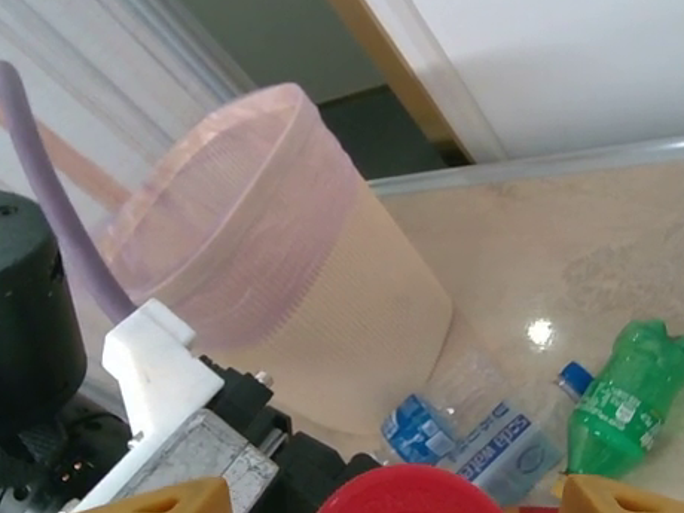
Input: Let me know the depth of the surface at (23,36).
Output: ~29.6 in.
Input: What is the distance between the camera and the surface at (274,17)?
Output: ~121.9 in.
Input: The surface at (530,94): more than 60 in from the lens or not? True or false?
Output: False.
Input: What's the length of the vector from the surface at (201,290) to the surface at (436,409)?
Output: ~9.5 in.
Input: Please report the distance between the lens and the surface at (541,387).
Output: ~19.0 in.
